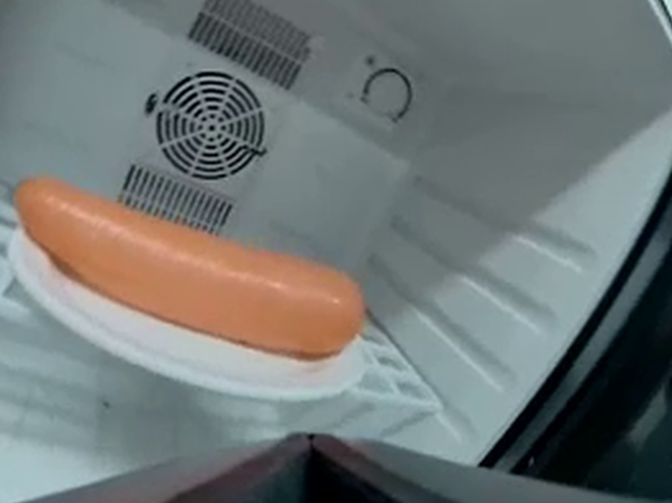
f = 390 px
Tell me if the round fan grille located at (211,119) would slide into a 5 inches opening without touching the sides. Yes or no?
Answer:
yes
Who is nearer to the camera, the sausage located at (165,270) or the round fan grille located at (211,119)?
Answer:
the sausage
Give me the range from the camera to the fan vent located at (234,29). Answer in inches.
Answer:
10.4 inches
